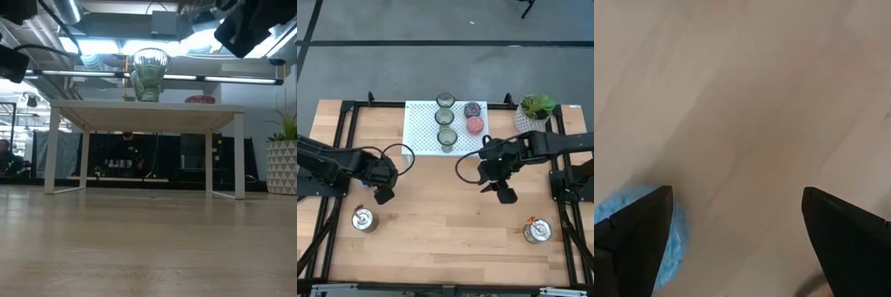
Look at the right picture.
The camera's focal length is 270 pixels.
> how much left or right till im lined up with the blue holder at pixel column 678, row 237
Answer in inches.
Best guess: 1.2in to the left.
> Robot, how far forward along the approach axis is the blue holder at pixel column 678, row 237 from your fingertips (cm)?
4.1cm in the pointing direction.
